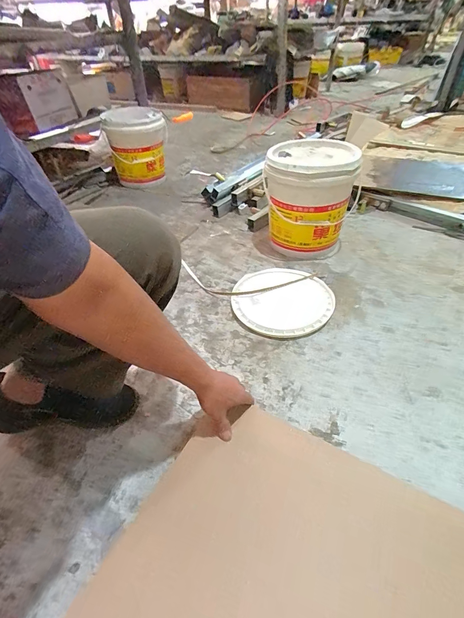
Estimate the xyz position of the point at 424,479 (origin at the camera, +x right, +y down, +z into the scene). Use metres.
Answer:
(0.329, 0.291, 0.548)

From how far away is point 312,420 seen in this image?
636 mm

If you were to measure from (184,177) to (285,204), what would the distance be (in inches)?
37.22

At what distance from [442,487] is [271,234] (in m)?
0.79

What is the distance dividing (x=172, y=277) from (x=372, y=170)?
47.26 inches

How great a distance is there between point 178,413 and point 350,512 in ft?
1.16

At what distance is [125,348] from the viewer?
14.56 inches

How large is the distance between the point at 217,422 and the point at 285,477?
142 mm

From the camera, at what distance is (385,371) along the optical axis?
71.4 cm

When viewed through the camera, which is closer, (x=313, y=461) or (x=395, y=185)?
(x=313, y=461)

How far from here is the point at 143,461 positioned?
587 mm

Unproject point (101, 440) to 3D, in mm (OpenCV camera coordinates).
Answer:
(-252, 254, 619)

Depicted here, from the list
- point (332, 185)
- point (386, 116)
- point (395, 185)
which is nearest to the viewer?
point (332, 185)

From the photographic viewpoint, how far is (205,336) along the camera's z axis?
32.28 inches

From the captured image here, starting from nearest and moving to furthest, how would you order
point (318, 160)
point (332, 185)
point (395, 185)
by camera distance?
point (332, 185)
point (318, 160)
point (395, 185)

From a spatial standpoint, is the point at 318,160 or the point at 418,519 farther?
the point at 318,160

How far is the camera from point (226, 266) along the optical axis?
3.468 ft

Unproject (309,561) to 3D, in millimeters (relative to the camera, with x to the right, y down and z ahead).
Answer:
(113, 368, 468)

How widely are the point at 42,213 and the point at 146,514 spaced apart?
1.647ft

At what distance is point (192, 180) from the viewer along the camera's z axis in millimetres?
1681

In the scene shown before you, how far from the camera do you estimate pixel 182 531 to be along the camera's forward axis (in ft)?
1.68

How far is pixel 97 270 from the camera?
12.22 inches

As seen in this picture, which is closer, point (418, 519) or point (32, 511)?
point (418, 519)
